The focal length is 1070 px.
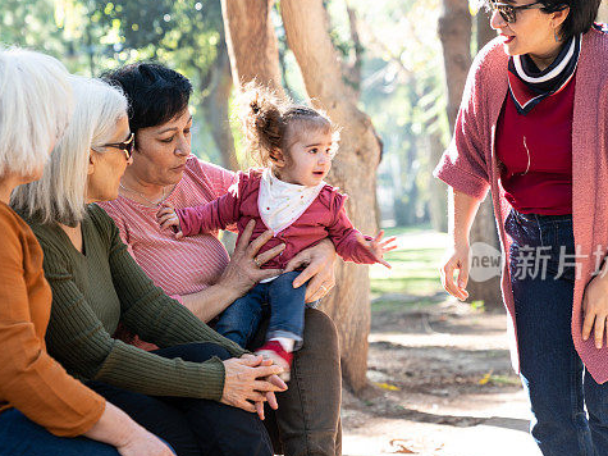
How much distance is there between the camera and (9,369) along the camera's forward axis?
240 centimetres

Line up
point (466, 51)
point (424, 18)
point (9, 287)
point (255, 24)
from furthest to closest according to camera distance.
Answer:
point (424, 18), point (466, 51), point (255, 24), point (9, 287)

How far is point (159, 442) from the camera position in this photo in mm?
2626

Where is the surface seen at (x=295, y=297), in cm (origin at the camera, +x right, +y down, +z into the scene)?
(-3, 24, 371)

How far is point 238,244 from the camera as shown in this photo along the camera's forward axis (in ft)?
13.2

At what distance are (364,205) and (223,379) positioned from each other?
451 cm

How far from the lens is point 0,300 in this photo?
2385 mm

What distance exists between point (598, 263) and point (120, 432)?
168 cm

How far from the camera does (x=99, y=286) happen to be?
317 cm

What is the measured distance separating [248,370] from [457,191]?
1.28 meters

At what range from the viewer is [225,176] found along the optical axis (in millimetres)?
4341

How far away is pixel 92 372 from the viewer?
114 inches

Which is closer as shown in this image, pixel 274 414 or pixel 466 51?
pixel 274 414

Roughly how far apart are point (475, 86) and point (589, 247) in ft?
2.36

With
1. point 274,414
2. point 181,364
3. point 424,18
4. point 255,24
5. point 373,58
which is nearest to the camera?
point 181,364

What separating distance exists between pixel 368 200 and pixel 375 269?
16.4 m

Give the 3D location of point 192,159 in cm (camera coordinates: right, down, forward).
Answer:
(-44, -27, 424)

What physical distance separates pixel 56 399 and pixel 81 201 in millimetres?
703

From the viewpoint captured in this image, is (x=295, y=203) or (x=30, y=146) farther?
(x=295, y=203)

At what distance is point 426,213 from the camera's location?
69.8m

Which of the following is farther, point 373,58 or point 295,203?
point 373,58

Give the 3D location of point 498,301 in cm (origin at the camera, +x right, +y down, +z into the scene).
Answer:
(222, 84, 1236)

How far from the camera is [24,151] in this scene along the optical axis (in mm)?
2518
